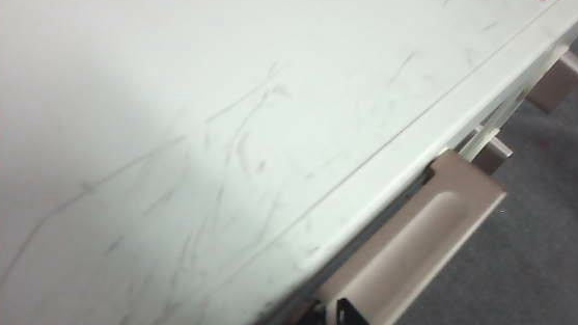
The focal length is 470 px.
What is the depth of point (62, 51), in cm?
14.6
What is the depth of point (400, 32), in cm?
17.6
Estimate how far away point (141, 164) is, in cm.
13.4
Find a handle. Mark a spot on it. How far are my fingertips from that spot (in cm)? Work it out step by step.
Where the fingertips would meet: pixel (335, 314), depth ≈ 12.3 cm
Handle: pixel (417, 248), depth ≈ 15.3 cm
Ahead = object depth − fingertip depth = 15.3 − 12.3 = 3.0 cm
Right of the fingertips ≈ 2.7 cm
Down from the fingertips ≈ -1.4 cm
Distance = √(ahead² + right² + down²) = √(3.0² + 2.7² + (-1.4)²) = 4.3 cm
